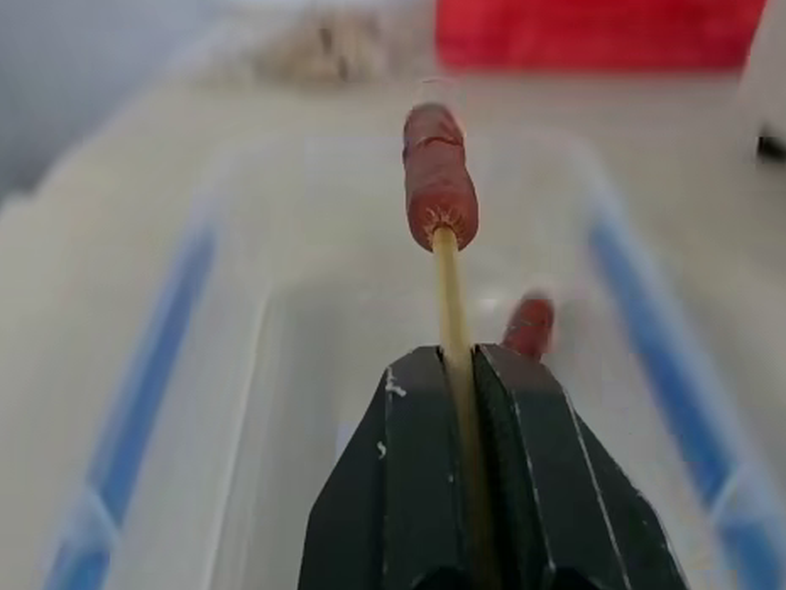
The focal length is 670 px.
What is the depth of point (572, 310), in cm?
27.7
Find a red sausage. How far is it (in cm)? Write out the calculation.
Position in the image: (440, 195)
Edges: (406, 178), (466, 174)
Size in pixels = sqrt((466 - 406)**2 + (178 - 174)**2) = 60 px
True size ~ 1.2 cm
Distance = focal length * true size / size in pixels = 670 * 1.2 / 60 = 13.4 cm
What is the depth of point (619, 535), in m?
0.06
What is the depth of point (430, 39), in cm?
56.4
